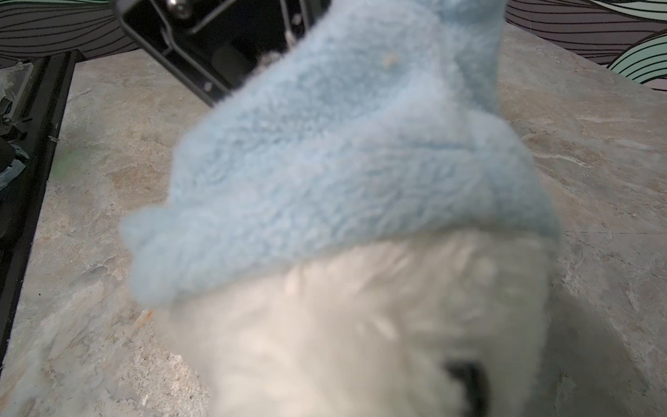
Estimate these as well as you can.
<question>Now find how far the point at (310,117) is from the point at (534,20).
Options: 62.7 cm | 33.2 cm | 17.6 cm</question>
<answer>62.7 cm</answer>
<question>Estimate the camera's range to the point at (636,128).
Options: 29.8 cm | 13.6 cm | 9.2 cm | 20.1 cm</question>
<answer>29.8 cm</answer>
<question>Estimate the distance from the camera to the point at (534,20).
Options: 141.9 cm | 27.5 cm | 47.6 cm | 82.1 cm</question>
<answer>47.6 cm</answer>
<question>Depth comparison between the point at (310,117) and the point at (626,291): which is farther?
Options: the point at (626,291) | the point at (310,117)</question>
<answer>the point at (626,291)</answer>
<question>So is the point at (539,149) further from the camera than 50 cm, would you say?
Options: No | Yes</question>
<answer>No</answer>
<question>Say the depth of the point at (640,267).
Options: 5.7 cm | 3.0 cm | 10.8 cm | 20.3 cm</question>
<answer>20.3 cm</answer>
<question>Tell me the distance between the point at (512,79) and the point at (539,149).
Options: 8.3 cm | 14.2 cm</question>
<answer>14.2 cm</answer>
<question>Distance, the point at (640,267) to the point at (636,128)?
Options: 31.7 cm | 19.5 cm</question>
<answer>19.5 cm</answer>
